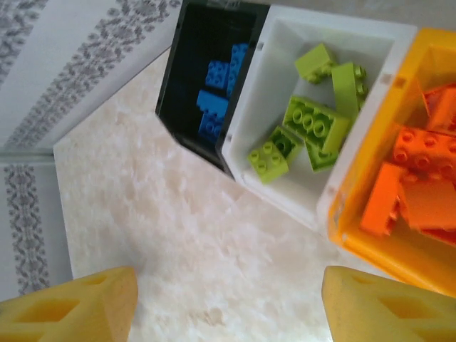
Q1. Does the end effector need a leftward or rightward shift to align with the lime green legos located at (317,125)?
A1. Right

Q2. How far ahead along the tool axis is the orange legos located at (420,178) from the TCP?
A2. About 12.2 centimeters

Q3. What direction, left or right, puts the gripper in line with the blue legos located at (214,100)?
A3. Left

Q4. how much left or right till im lined up with the orange legos located at (420,178)
A4. Right by 14.9 centimeters

